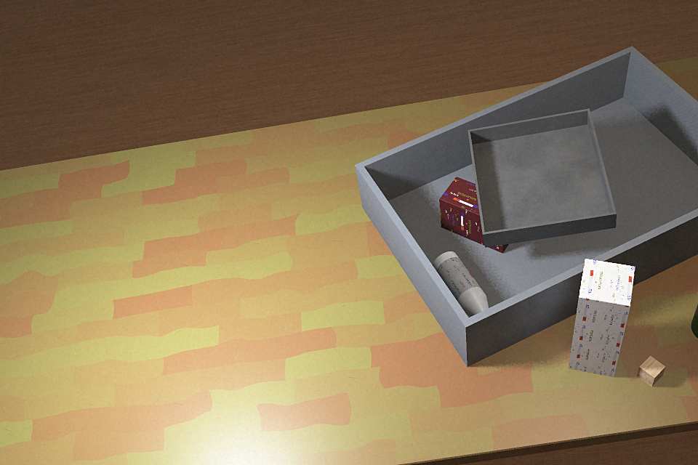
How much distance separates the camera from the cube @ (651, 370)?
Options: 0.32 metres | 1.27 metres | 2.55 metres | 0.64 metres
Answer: 1.27 metres
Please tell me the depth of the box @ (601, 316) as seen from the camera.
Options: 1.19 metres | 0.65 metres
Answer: 1.19 metres
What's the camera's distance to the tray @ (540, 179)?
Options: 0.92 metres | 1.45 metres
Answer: 1.45 metres
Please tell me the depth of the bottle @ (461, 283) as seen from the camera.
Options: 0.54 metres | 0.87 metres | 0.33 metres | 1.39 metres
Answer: 1.39 metres
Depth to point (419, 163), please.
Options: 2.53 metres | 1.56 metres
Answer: 1.56 metres
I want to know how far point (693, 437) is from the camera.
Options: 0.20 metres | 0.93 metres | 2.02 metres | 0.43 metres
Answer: 2.02 metres
